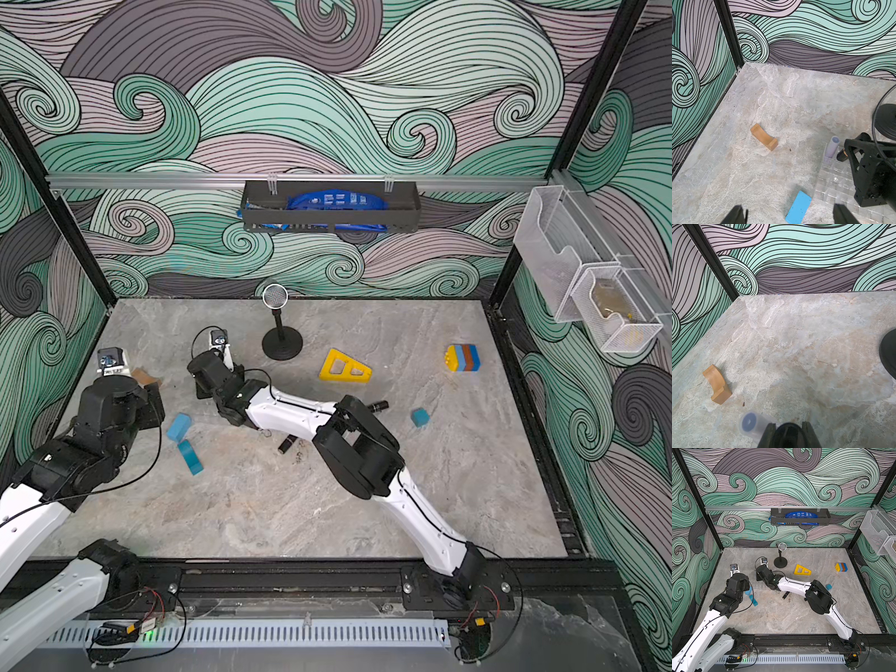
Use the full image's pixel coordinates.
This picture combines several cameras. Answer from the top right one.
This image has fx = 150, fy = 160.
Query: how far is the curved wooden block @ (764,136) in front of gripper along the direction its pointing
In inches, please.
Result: 10.6 inches
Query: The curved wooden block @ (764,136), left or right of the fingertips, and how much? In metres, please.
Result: 0.065 metres left
